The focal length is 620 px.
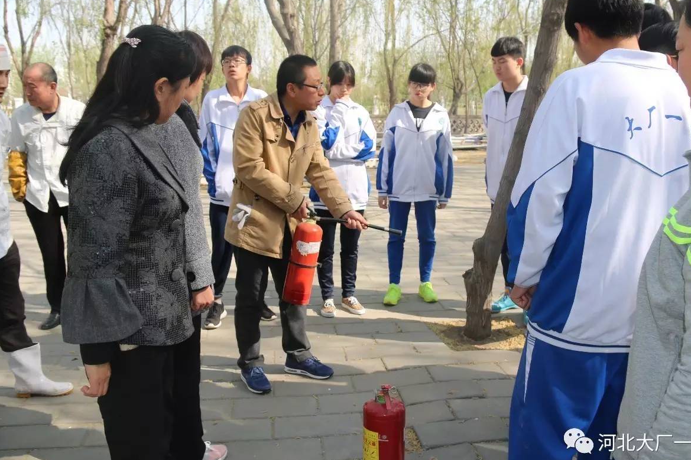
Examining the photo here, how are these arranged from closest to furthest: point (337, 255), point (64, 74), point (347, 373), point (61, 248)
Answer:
point (347, 373), point (61, 248), point (337, 255), point (64, 74)

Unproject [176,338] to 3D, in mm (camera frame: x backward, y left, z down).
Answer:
(-2146, 577, 370)

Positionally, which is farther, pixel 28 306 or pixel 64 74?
pixel 64 74

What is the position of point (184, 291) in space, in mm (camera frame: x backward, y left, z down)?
(-2215, 567, 217)

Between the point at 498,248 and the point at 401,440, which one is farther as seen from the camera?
the point at 498,248

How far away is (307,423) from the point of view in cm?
316

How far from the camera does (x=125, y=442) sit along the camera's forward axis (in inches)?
82.6

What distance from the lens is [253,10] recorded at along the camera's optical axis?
29363 mm

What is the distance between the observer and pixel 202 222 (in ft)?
8.21

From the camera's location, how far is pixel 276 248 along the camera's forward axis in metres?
3.40

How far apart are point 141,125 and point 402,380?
2.26 metres

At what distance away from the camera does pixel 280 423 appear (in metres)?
3.18

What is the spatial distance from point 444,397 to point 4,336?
7.74 ft

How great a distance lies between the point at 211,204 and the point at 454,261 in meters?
2.79

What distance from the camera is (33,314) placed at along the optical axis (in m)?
4.92

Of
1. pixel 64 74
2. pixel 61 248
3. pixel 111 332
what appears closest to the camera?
pixel 111 332

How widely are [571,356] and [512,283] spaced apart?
0.31 m

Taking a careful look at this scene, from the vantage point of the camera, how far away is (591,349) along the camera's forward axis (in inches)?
77.3

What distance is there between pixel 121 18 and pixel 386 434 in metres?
8.66

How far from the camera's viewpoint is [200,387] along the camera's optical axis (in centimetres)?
365

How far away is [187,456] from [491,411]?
153cm

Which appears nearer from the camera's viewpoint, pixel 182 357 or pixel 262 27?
pixel 182 357

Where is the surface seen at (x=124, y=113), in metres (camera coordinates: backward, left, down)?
(-1.95, 0.69, -0.36)
